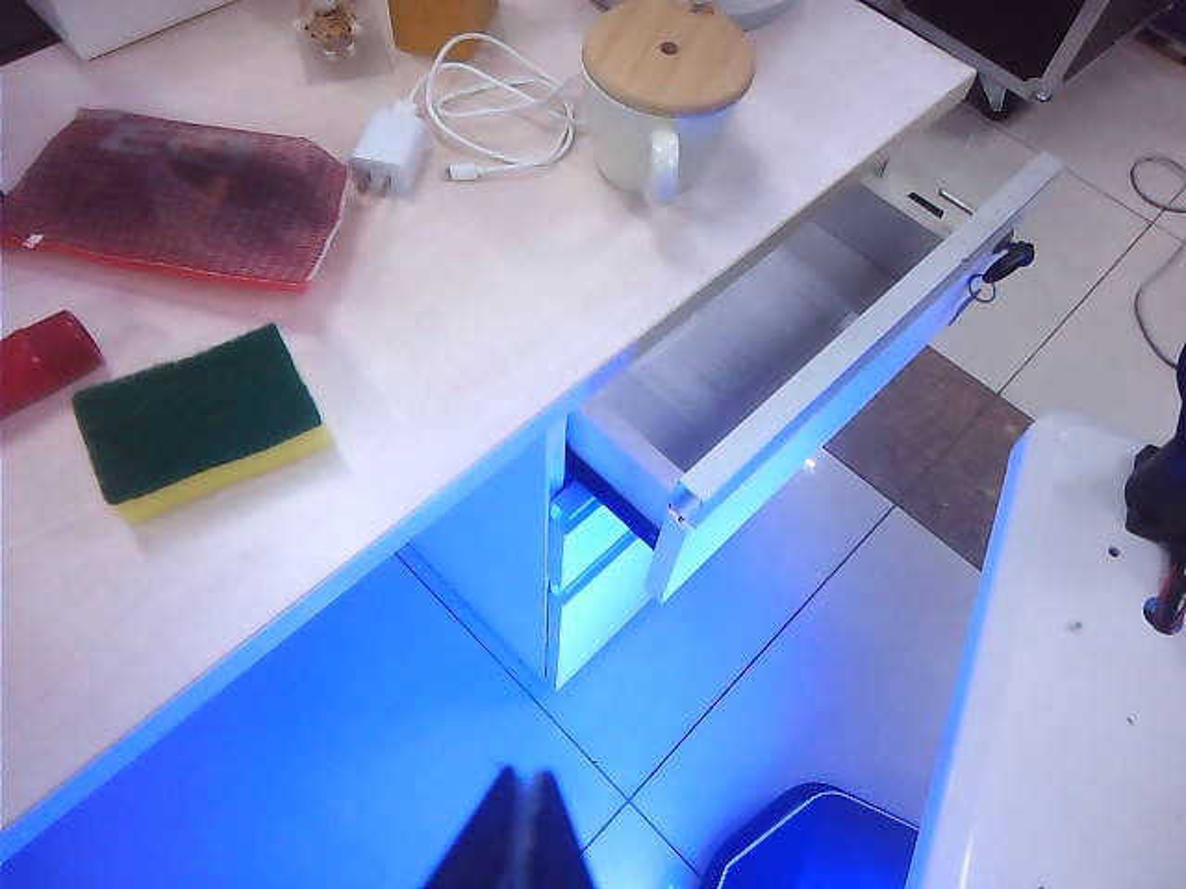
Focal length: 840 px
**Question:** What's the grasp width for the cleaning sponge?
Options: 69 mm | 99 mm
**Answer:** 69 mm

